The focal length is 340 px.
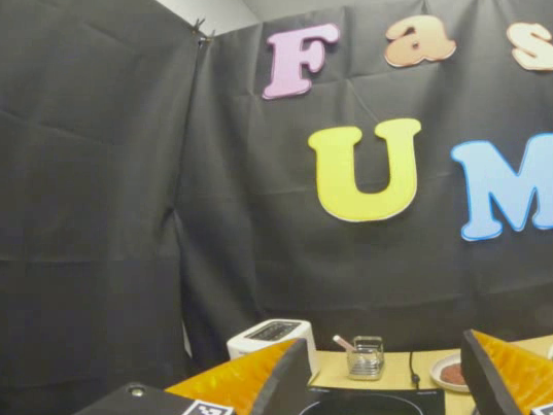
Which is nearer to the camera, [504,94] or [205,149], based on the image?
[504,94]

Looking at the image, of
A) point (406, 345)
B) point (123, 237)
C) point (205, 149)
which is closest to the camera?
point (406, 345)

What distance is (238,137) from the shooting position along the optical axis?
1.200 m

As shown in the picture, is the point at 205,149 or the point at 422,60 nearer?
the point at 422,60

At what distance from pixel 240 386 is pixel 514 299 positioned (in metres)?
0.944

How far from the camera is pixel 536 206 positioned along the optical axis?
0.731 m

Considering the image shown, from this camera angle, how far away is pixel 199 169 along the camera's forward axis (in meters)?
1.236

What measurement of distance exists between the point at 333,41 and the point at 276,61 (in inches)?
9.53

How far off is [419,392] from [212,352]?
861 mm

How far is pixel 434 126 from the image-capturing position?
890 millimetres

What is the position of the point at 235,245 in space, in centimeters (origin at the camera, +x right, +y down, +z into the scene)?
(-14.9, 15.0, 114.8)

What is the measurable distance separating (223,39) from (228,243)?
105.4 centimetres

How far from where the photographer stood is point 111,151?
1027 mm

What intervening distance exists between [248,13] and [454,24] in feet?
6.278

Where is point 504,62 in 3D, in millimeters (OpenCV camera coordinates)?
(725, -559, 798)

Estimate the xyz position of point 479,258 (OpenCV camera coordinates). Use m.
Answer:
(0.561, 0.182, 0.795)

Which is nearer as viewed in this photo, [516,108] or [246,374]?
[246,374]

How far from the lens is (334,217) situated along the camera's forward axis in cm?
99.3

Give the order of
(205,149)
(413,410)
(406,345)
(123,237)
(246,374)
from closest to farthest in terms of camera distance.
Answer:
(246,374) < (413,410) < (406,345) < (123,237) < (205,149)

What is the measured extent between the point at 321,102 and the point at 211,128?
0.454 meters

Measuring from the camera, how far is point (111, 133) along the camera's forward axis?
103.3 cm

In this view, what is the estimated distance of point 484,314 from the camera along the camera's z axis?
0.771m

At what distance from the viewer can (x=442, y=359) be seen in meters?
0.691
